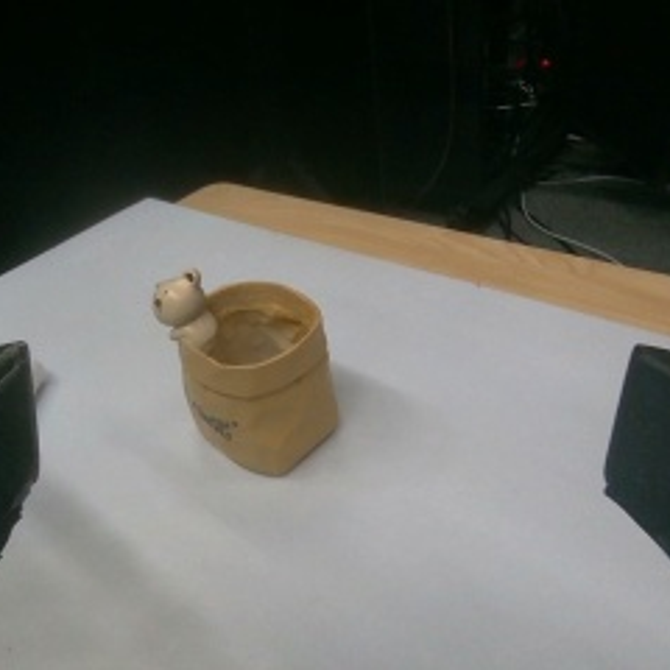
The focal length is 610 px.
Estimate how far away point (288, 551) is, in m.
0.282
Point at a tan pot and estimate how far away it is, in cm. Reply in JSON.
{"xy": [255, 378], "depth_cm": 28.0}
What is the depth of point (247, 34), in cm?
151.7
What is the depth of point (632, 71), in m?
1.524
